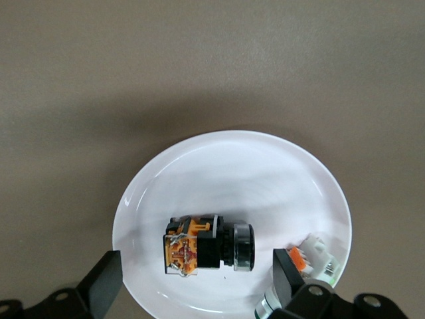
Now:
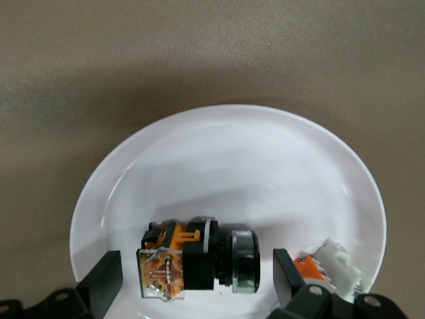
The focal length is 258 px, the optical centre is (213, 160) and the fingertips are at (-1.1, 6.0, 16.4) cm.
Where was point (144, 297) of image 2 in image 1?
[167, 273]
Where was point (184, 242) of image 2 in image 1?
[197, 231]
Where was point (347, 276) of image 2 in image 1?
[321, 259]
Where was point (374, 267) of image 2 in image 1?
[344, 254]
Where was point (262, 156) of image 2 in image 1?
[258, 168]
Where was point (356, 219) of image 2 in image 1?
[331, 218]
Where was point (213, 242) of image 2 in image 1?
[220, 231]
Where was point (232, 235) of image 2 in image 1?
[234, 227]
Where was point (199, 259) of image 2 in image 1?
[209, 243]
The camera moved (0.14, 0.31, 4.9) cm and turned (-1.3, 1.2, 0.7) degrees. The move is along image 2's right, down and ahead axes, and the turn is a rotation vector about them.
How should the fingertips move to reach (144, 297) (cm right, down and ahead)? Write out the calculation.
Match in image 1: (167, 273)
Lens distortion: small
Without the rotation = (167, 273) rotated by (1.3, -1.2, -0.7) degrees = (163, 267)
Parallax in y = 267 - 297 = -30 px
Pixels from centre = 267 - 160 = 107 px
Depth = (focal length * move down - pixels from centre * move ahead) / parallax = (258 * 0.31 - 107 * 4.9) / (-30) = (79.98 - 524.3) / (-30) = -444.32 / (-30) = 14.8 cm
Right of the camera = (x - centre x) * depth / focal length = (144 - 213) * 14.8 / 258 = -4.0 cm
Down from the camera = (y - centre y) * depth / focal length = (297 - 160) * 14.8 / 258 = 7.9 cm
From the fingertips = (right, down, depth) - fingertips = (-4.0, 7.9, 14.8) - (-1.1, 6.0, 16.4) = (-2.9, 1.9, -1.6) cm
Between the fingers? maybe
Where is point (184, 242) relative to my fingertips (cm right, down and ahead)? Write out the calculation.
Match in image 1: (197, 231)
Lens distortion: small
Without the rotation = (197, 231) rotated by (1.3, -1.2, -0.7) degrees = (193, 225)
Parallax in y = 225 - 242 = -17 px
Pixels from centre = 225 - 160 = 65 px
Depth = (focal length * move down - pixels from centre * move ahead) / parallax = (258 * 0.31 - 65 * 4.9) / (-17) = (79.98 - 318.5) / (-17) = -238.52 / (-17) = 14.0 cm
Right of the camera = (x - centre x) * depth / focal length = (184 - 213) * 14.0 / 258 = -1.6 cm
Down from the camera = (y - centre y) * depth / focal length = (242 - 160) * 14.0 / 258 = 4.4 cm
From the fingertips = (right, down, depth) - fingertips = (-1.6, 4.4, 14.0) - (-1.1, 6.0, 16.4) = (-0.5, -1.6, -2.4) cm
Between the fingers? maybe
